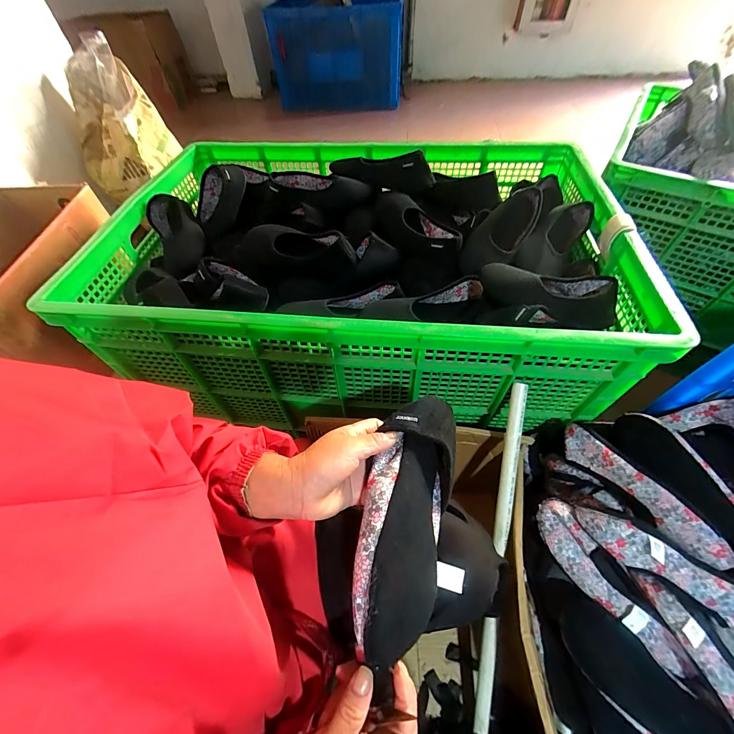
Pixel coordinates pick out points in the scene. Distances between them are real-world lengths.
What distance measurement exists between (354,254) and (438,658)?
817mm

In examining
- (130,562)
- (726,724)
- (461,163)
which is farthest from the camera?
(461,163)

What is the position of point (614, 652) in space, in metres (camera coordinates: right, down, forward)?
(0.323, 0.374, 0.433)

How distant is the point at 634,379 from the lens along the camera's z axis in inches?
21.37

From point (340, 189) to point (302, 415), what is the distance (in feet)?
1.674

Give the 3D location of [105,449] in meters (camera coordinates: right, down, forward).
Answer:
(-0.173, 0.054, 0.219)

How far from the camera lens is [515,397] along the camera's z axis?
0.560 metres

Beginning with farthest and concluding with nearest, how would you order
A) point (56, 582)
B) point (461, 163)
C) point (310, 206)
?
1. point (461, 163)
2. point (310, 206)
3. point (56, 582)

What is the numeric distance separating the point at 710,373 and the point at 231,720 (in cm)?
75.7

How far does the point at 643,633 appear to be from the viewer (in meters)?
0.469

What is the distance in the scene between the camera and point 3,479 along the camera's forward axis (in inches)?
6.82

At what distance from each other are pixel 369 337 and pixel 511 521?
0.393 meters

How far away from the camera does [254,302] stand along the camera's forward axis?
0.590 meters

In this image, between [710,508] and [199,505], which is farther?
[710,508]

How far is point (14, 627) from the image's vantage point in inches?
5.76

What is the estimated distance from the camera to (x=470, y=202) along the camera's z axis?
2.536 ft

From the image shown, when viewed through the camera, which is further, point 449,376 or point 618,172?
point 618,172

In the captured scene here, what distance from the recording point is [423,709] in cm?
61.8

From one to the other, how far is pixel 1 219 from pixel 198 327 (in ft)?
3.075

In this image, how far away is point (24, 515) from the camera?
0.566ft

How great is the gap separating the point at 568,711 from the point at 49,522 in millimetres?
689

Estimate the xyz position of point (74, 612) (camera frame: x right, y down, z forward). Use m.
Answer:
(-0.144, 0.121, 0.163)

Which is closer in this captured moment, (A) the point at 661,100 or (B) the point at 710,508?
(B) the point at 710,508
